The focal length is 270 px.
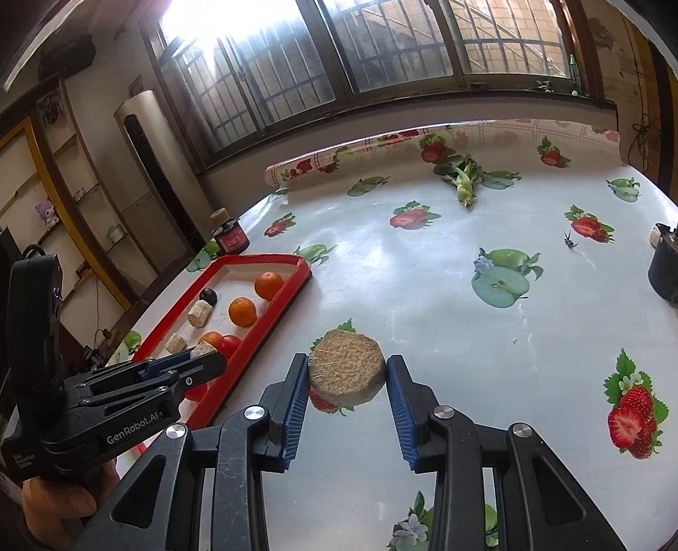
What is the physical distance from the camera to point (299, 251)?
41.3cm

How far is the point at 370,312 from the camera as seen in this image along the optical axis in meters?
0.266

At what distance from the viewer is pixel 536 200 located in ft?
1.033

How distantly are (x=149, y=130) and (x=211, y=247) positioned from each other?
167.0 cm

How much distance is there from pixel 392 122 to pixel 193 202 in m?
1.522

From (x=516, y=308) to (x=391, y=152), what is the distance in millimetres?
455

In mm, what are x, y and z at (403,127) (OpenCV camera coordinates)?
(312, -733, 1161)

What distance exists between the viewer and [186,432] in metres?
0.061

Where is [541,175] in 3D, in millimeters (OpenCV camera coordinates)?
(369, -193, 367)

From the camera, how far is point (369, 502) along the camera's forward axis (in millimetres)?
130

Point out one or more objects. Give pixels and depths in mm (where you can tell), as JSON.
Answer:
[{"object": "tray", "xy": [270, 307], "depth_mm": 280}, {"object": "black can", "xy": [669, 271]}, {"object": "larger round tan chunk", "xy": [345, 368], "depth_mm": 114}]

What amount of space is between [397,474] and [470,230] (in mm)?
288

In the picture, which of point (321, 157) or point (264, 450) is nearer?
point (264, 450)

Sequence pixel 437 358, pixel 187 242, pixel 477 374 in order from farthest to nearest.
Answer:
1. pixel 187 242
2. pixel 437 358
3. pixel 477 374

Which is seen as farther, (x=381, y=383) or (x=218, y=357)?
(x=218, y=357)

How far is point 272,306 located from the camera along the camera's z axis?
0.282 meters

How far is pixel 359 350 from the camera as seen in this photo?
0.119 meters

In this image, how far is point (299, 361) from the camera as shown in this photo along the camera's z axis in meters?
0.112
